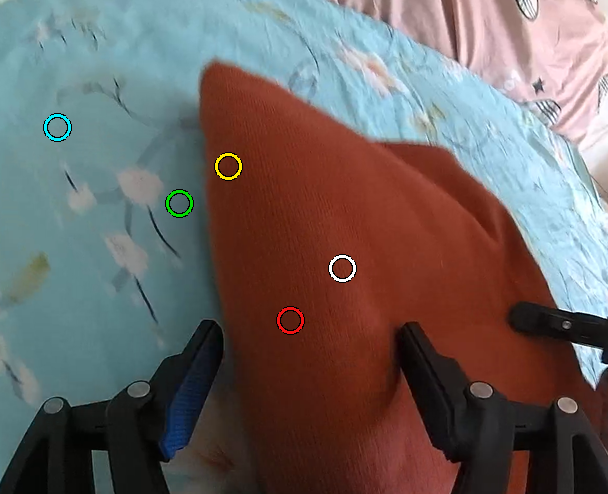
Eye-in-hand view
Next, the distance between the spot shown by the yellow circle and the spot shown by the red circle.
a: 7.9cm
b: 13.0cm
a
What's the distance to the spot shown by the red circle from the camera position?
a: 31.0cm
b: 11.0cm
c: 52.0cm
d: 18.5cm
b
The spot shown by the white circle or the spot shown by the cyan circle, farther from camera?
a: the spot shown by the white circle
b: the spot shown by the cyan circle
b
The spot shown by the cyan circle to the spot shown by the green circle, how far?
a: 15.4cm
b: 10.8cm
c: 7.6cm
b
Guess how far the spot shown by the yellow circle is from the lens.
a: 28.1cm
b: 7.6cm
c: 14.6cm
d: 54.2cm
c
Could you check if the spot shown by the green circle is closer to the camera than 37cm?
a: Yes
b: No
a
